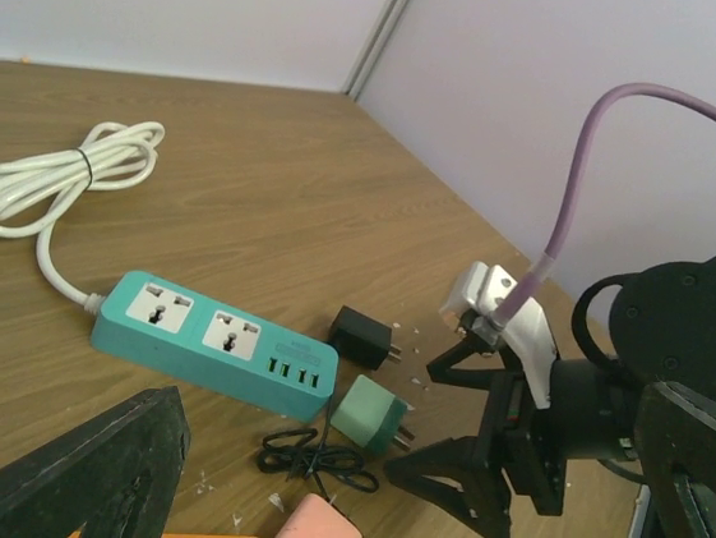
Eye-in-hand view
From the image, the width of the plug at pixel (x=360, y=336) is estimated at 4.0 cm.
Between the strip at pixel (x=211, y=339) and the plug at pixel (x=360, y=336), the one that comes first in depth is the strip.
